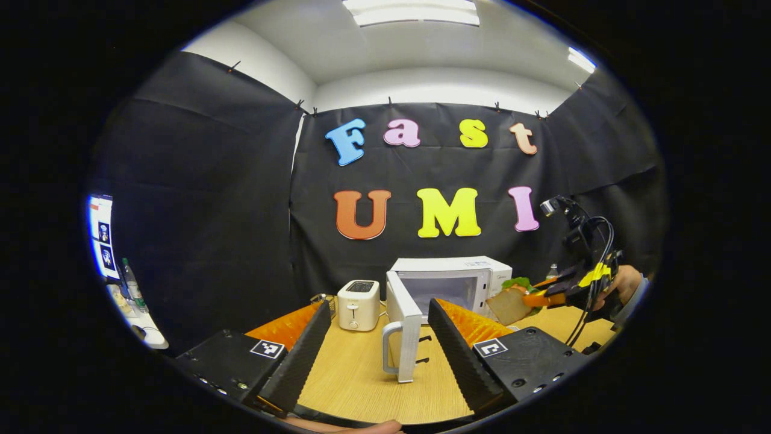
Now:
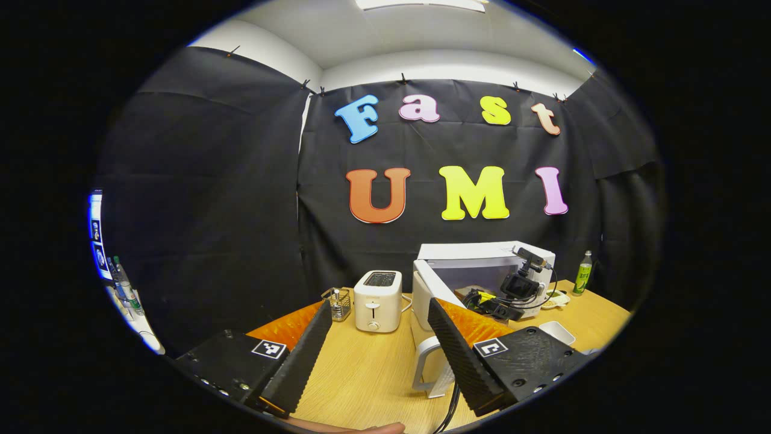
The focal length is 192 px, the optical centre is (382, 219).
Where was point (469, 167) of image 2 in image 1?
[445, 189]
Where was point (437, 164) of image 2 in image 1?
[415, 187]
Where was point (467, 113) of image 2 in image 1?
[446, 137]
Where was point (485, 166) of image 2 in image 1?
[459, 187]
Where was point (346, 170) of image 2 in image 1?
[334, 190]
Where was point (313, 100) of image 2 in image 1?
[306, 121]
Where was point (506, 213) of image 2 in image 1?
[477, 231]
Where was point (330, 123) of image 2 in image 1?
[321, 145]
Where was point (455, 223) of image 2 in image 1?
[430, 240]
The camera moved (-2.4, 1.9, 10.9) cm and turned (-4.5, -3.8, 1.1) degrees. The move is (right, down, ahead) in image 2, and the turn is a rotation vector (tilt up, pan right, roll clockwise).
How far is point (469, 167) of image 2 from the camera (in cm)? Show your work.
Same point in image 1: (445, 189)
Lens distortion: too large to triangulate
Estimated depth ≈ 82.1 cm
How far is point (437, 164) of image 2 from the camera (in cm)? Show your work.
Same point in image 1: (415, 187)
Lens distortion: too large to triangulate
Estimated depth ≈ 85.0 cm
